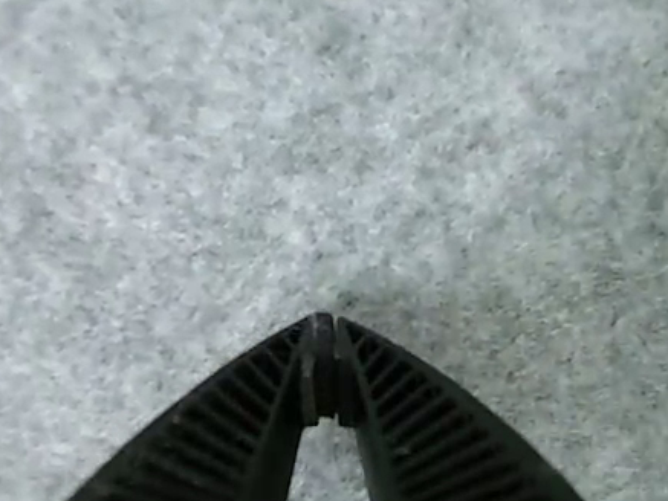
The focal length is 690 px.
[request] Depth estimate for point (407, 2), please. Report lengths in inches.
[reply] 4 inches
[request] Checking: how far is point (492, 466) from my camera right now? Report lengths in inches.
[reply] 4 inches
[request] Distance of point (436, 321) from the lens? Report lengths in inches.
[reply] 5 inches
